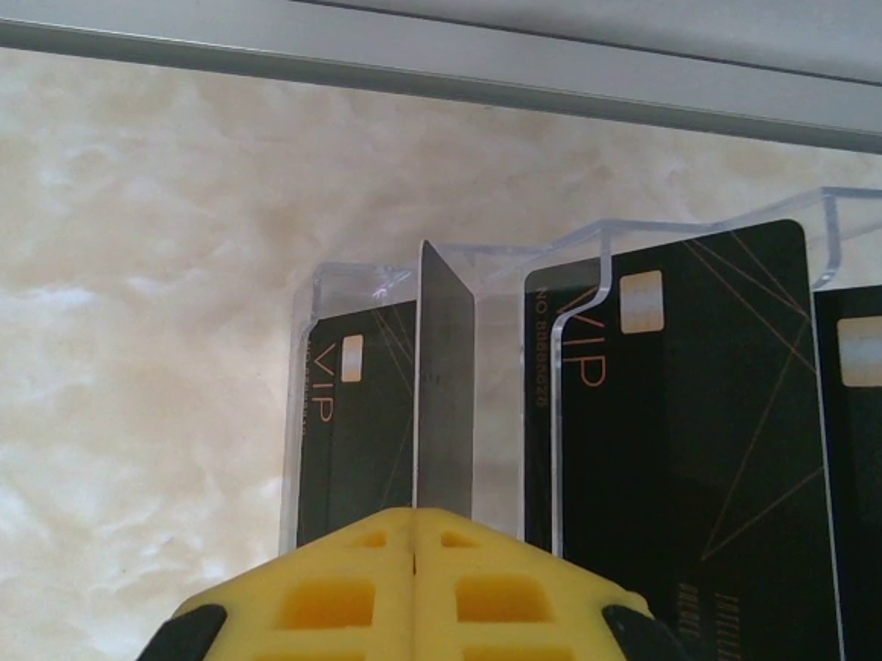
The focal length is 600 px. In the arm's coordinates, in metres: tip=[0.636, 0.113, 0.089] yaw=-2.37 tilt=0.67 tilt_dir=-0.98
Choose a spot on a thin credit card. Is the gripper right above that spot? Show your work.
Thin credit card: at (359, 374)
Spot straight below the gripper: (375, 497)
Gap right in the picture ≈ -0.006 m
Gap up in the picture ≈ 0.030 m
Picture right, in the arm's axes = (cos(yaw), sin(yaw)) = (cos(-2.37), sin(-2.37)) = (-0.717, -0.697)
Picture up, in the arm's axes = (-sin(yaw), cos(yaw)) = (0.697, -0.717)
Move = gap right * picture right + gap up * picture up = -0.006 * (-0.717, -0.697) + 0.030 * (0.697, -0.717) = (0.025, -0.017) m
Goal = tip + move = (0.636, 0.113) + (0.025, -0.017) = (0.661, 0.096) m
Distance to move = sqrt(0.025^2 + (-0.017)^2) = 0.030 m
Lined up (within 0.02 m)? 0.030 >= 0.02, so no
